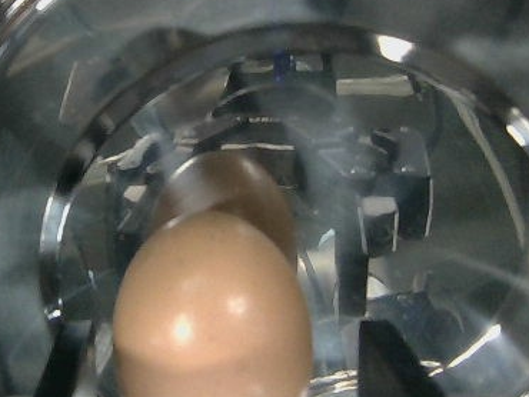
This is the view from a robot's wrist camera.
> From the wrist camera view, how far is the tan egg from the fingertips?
Measured from the fingertips, the tan egg is 0.042 meters away.
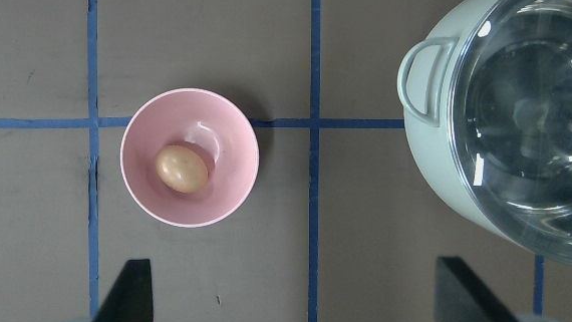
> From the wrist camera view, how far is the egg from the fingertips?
Measured from the fingertips, the egg is 0.319 meters away.
